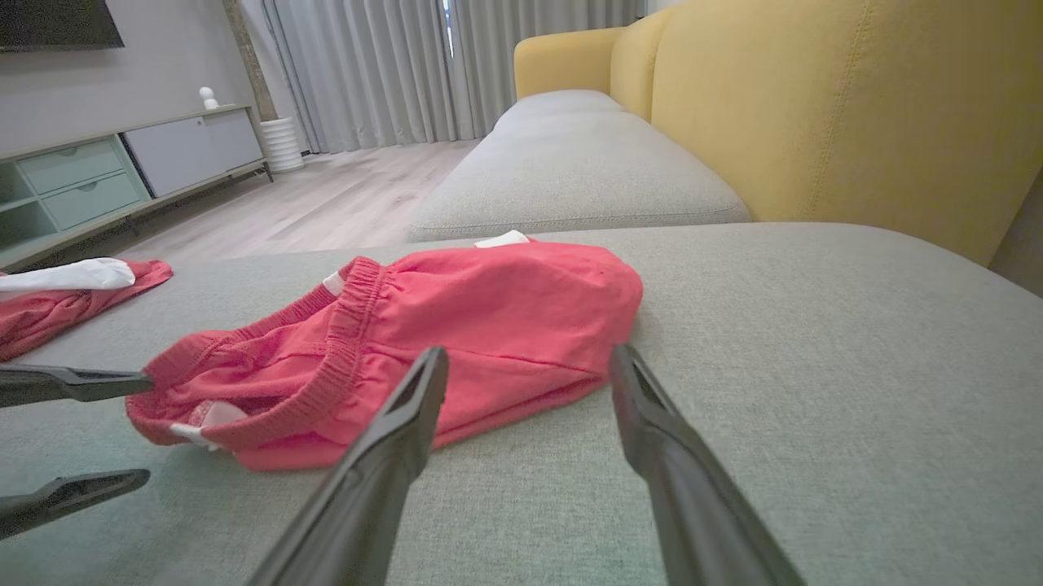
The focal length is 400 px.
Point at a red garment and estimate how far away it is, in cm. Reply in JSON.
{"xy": [526, 306], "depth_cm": 21.2}
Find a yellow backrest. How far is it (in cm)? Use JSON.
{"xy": [856, 104], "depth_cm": 45.5}
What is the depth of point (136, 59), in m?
2.13
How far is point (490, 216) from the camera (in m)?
0.62
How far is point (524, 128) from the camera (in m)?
1.15
